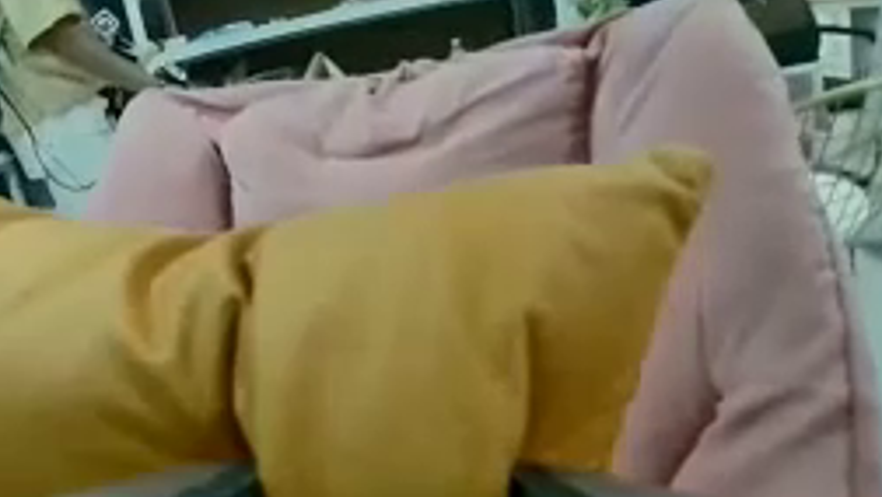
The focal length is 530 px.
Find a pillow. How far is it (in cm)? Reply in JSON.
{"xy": [323, 145], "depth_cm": 48.9}
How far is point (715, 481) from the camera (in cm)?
24.7
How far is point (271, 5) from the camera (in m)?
2.695
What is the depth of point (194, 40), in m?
2.226
